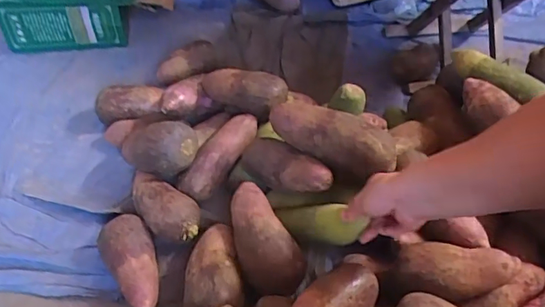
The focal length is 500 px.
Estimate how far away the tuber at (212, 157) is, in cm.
82.8
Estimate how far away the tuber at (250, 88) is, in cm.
86.2
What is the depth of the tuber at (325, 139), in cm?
71.2
